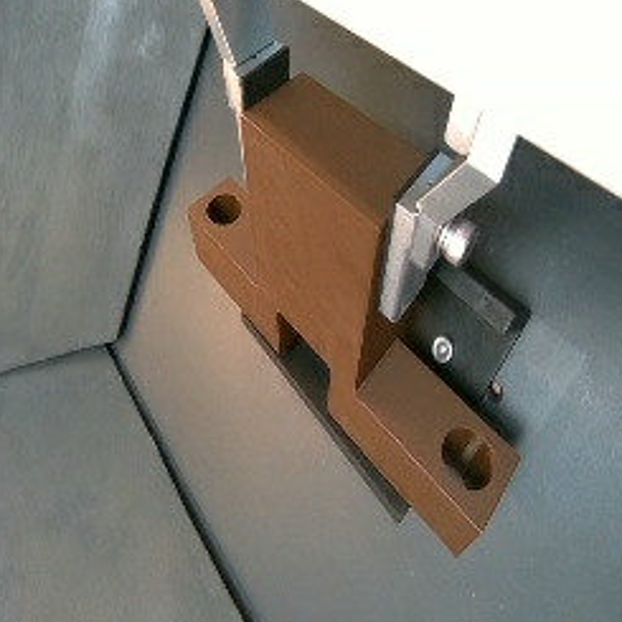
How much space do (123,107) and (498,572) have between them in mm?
341

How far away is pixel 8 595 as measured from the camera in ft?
0.94

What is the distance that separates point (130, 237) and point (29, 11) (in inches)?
5.45

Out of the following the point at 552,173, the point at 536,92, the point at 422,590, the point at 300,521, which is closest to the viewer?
the point at 536,92

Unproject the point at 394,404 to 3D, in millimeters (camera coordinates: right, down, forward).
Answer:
(34, 29, 162)

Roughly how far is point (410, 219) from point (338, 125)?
4.2 cm

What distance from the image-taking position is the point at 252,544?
278 mm

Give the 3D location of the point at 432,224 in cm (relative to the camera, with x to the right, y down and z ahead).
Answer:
(3.2, -1.7, 10.3)

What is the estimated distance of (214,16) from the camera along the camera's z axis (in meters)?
0.12

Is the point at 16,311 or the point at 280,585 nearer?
the point at 280,585

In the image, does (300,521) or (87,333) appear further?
(87,333)

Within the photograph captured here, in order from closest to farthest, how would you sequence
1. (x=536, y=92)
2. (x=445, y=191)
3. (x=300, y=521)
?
1. (x=536, y=92)
2. (x=445, y=191)
3. (x=300, y=521)

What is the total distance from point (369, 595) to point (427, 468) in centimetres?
10.9

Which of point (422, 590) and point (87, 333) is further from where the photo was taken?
point (87, 333)

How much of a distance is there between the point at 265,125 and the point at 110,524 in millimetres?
285

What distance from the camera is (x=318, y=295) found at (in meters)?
0.15

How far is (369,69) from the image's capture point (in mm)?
224

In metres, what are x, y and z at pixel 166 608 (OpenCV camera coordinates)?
(-0.103, 0.159, 0.279)

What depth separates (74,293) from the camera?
0.35 metres

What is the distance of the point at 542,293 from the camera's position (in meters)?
0.18

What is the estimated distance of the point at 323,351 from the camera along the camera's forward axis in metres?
0.17

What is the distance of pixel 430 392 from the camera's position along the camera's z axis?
16.6cm

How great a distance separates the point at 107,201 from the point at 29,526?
20.6cm
